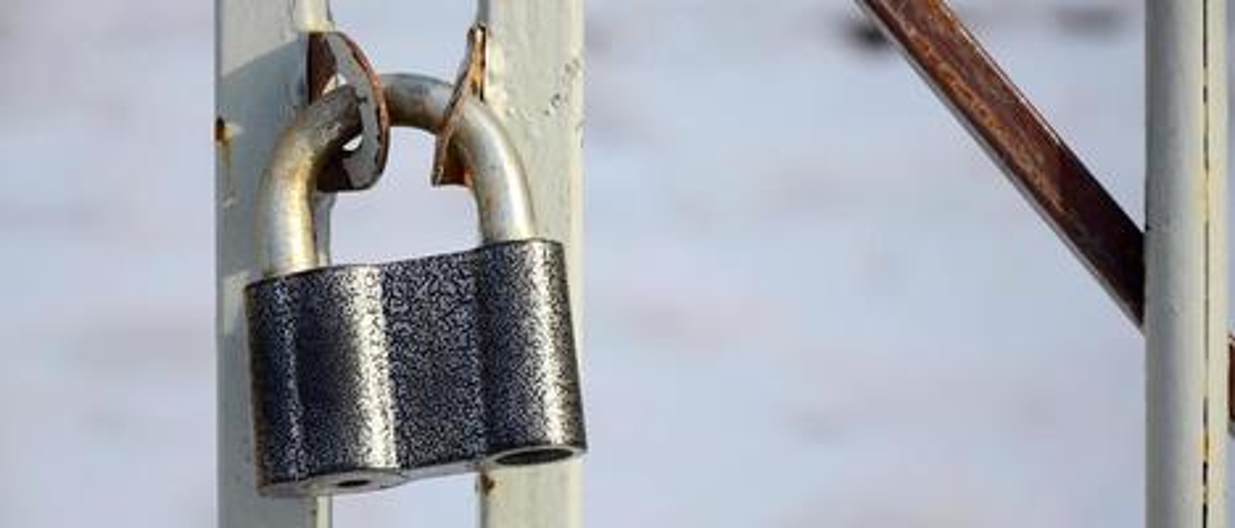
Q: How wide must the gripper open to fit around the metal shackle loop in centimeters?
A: In reality, the metal shackle loop is 6.5 cm wide.
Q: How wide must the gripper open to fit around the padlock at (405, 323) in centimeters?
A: In reality, the padlock at (405, 323) is 7.8 cm wide.
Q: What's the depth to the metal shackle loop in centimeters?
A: The distance from the camera to the metal shackle loop is 97.6 cm.
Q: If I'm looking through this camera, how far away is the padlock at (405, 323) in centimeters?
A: The padlock at (405, 323) lies at roughly 95.0 cm from the camera.
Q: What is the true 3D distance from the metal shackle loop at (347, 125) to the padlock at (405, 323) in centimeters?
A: Between the metal shackle loop at (347, 125) and the padlock at (405, 323), the distance is 5.8 cm.
